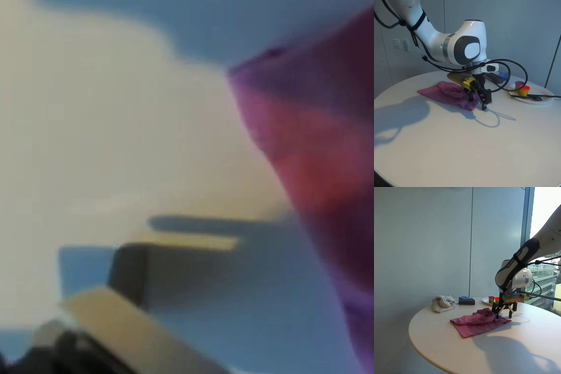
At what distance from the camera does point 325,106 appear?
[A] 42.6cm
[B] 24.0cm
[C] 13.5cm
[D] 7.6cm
C
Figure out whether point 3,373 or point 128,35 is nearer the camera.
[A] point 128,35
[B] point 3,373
B
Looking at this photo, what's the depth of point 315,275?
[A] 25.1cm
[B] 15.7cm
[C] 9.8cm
B
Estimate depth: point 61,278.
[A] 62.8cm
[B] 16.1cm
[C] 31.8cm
B
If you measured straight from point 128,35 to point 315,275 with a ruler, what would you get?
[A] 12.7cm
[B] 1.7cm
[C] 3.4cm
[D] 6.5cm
D
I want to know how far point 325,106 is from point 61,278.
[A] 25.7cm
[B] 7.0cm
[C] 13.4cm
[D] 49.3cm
B
